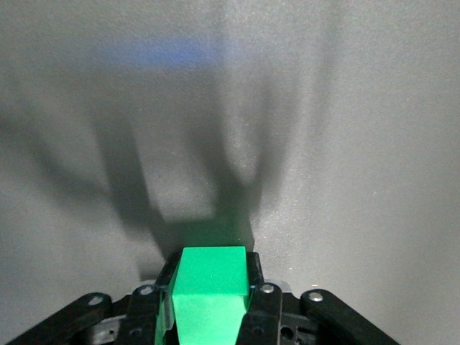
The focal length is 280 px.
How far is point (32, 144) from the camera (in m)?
0.121
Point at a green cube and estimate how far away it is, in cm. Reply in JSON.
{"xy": [211, 287], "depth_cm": 12.6}
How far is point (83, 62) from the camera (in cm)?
10.7
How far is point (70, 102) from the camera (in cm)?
11.4
